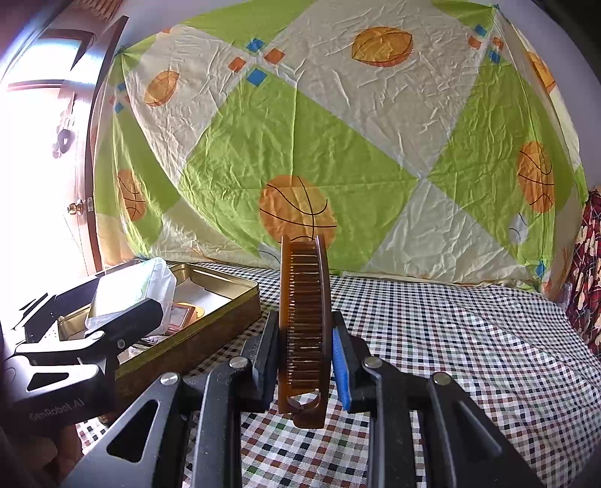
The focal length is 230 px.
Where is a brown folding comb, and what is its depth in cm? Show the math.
Location: (305, 309)
Edges: (280, 331), (331, 332)
Apparent size = √((331 - 280)² + (332 - 331)²) = 51 px
Real size ≈ 2.4 cm
Distance from the camera = focal length × real size / apparent size = 230 × 2.4 / 51 = 10.8 cm
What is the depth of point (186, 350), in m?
0.21
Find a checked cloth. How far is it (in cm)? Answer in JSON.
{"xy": [405, 324], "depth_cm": 30.1}
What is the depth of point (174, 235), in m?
0.54
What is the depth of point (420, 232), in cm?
39.1
